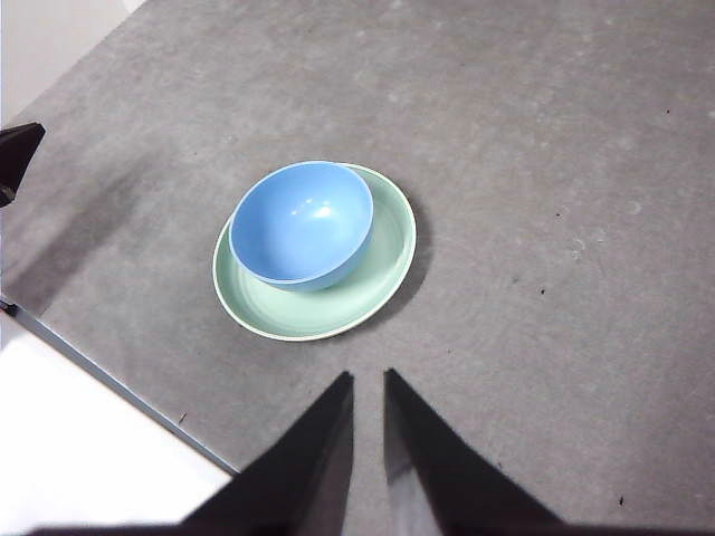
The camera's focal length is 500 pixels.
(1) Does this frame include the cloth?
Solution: no
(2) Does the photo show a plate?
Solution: yes
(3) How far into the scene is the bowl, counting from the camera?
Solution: approximately 50.0 cm
